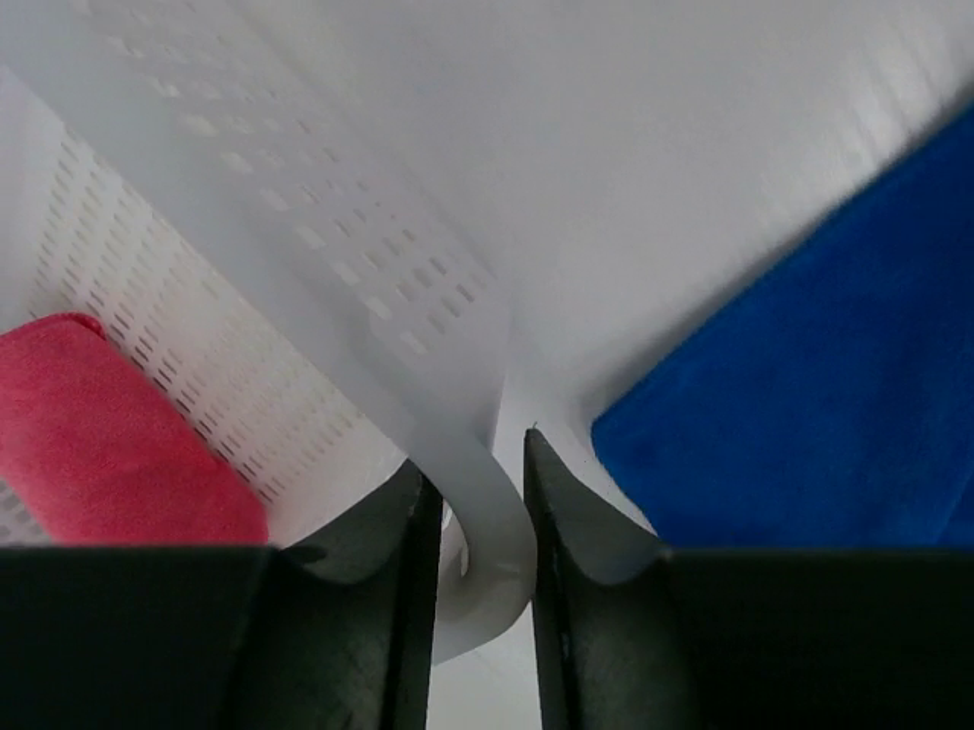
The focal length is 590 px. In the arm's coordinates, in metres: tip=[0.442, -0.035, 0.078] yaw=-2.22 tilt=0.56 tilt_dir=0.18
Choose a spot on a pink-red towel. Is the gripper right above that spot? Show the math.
Pink-red towel: at (102, 460)
Going straight down, the gripper lands at: (567, 335)
Offset right in the picture ≈ -0.198 m
Offset up in the picture ≈ -0.077 m
Picture right, in the arm's axes = (cos(yaw), sin(yaw)) = (cos(-2.22), sin(-2.22)) = (-0.605, -0.797)
Picture up, in the arm's axes = (-sin(yaw), cos(yaw)) = (0.797, -0.605)
Move = offset right · picture right + offset up · picture up = -0.198 · (-0.605, -0.797) + (-0.077) · (0.797, -0.605) = (0.058, 0.204) m
Goal = tip + move = (0.442, -0.035) + (0.058, 0.204) = (0.500, 0.169) m
Length of the move = √(0.058² + 0.204²) = 0.212 m
Lined up (within 0.02 m)? 0.212 ≥ 0.02, so no
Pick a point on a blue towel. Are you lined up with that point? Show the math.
Blue towel: at (810, 422)
Going straight down, the gripper lands at: (567, 335)
Offset right in the picture ≈ 0.078 m
Offset up in the picture ≈ -0.014 m
Picture right, in the arm's axes = (cos(yaw), sin(yaw)) = (cos(-2.22), sin(-2.22)) = (-0.605, -0.797)
Picture up, in the arm's axes = (-sin(yaw), cos(yaw)) = (0.797, -0.605)
Move = offset right · picture right + offset up · picture up = 0.078 · (-0.605, -0.797) + (-0.014) · (0.797, -0.605) = (-0.058, -0.054) m
Goal = tip + move = (0.442, -0.035) + (-0.058, -0.054) = (0.384, -0.089) m
Length of the move = √((-0.058)² + (-0.054)²) = 0.079 m
Lined up (within 0.02 m)? 0.079 ≥ 0.02, so no
